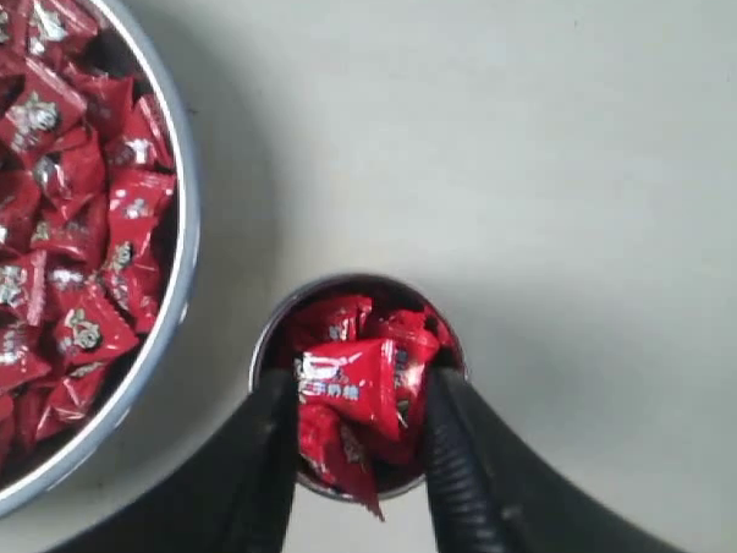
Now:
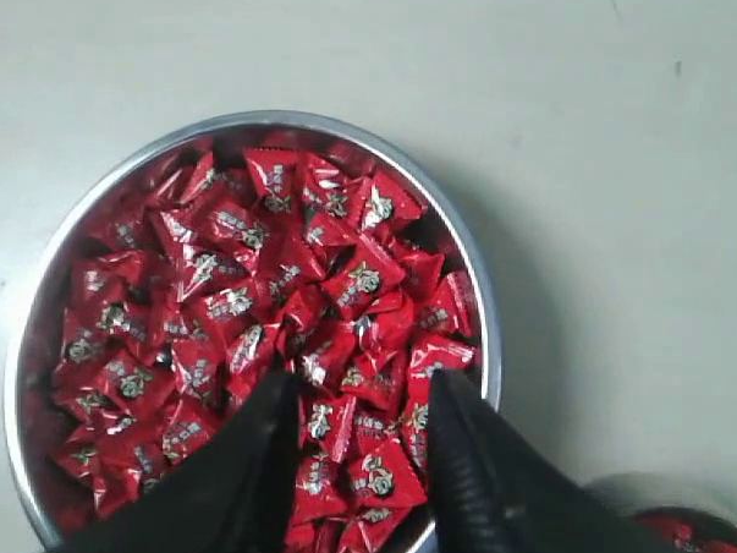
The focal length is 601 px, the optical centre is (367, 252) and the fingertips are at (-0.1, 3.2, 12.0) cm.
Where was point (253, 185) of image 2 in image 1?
out of view
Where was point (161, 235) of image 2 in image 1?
out of view
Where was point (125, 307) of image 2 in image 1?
out of view
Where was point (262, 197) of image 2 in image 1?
out of view
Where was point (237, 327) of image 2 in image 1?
out of view
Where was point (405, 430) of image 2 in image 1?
[107, 275]
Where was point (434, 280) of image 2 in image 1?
[127, 109]
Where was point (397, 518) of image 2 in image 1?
[109, 367]
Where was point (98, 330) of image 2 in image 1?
out of view
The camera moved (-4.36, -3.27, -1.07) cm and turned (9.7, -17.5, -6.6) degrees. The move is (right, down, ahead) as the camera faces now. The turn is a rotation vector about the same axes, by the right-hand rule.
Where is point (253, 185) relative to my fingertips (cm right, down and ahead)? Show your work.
Match in image 1: out of view, so can't triangulate
Estimated depth ≈ 30.6 cm
Right of the camera = (x - centre x) · depth / focal length = (253 - 367) · 30.6 / 601 = -5.8 cm
Down from the camera = (y - centre y) · depth / focal length = (185 - 252) · 30.6 / 601 = -3.4 cm
Offset = (right, down, depth) - fingertips = (-5.8, -3.4, 30.6) - (-0.1, 3.2, 12.0) = (-5.7, -6.6, 18.6) cm
Between the fingers? no
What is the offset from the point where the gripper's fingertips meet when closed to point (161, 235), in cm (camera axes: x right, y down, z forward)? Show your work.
Match in image 1: out of view, so can't triangulate
Estimated depth ≈ 30.4 cm
Right of the camera = (x - centre x) · depth / focal length = (161 - 367) · 30.4 / 601 = -10.4 cm
Down from the camera = (y - centre y) · depth / focal length = (235 - 252) · 30.4 / 601 = -0.9 cm
Offset = (right, down, depth) - fingertips = (-10.4, -0.9, 30.4) - (-0.1, 3.2, 12.0) = (-10.3, -4.1, 18.4) cm
Between the fingers? no
